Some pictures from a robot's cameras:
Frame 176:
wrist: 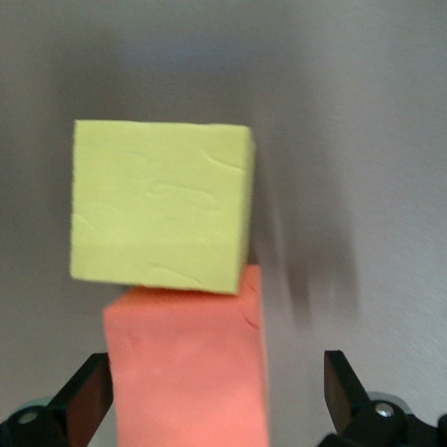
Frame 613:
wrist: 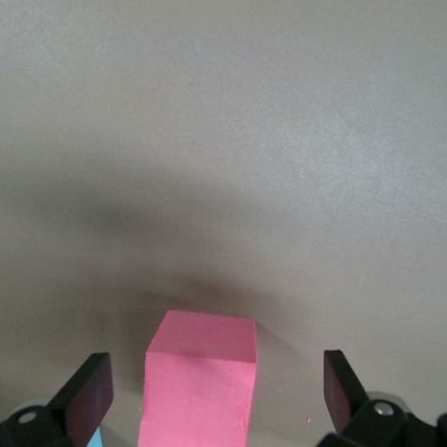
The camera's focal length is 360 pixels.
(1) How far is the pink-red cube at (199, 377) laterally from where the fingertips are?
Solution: 0.4 in left
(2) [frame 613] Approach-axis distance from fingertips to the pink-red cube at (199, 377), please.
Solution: 0.6 in
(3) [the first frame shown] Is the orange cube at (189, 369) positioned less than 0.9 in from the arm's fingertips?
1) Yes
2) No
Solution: 2
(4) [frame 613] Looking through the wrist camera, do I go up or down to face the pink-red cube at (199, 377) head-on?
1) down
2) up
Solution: 1
